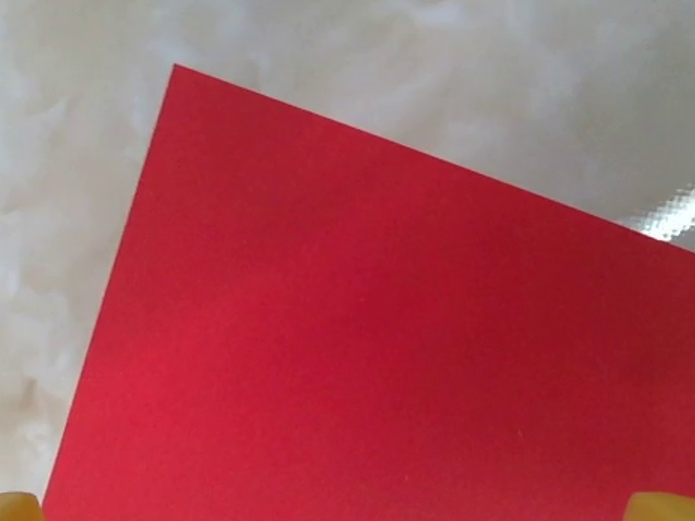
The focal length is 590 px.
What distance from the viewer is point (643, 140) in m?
0.117

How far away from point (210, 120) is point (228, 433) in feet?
0.248

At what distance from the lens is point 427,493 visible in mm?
130

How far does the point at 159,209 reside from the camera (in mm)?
146

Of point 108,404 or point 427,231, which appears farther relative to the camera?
point 108,404

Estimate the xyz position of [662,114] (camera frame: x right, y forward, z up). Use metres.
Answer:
(0.060, 0.116, 0.028)

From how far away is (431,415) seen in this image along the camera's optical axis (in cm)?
12.9

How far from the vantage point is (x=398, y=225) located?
13.0cm

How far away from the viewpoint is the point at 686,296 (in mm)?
115

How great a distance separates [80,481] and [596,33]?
16.4 centimetres

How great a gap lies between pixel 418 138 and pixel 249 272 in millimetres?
49

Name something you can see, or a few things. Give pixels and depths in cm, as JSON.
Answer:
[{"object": "sheet", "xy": [421, 427], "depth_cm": 13.0}]

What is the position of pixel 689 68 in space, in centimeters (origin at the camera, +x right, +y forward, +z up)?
(6.4, 11.4, 3.6)

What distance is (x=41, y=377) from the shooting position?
0.157m

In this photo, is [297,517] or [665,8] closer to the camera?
[665,8]

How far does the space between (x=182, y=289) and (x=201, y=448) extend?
0.040 metres

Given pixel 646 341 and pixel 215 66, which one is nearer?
pixel 646 341

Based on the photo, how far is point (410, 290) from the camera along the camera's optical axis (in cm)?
13.0
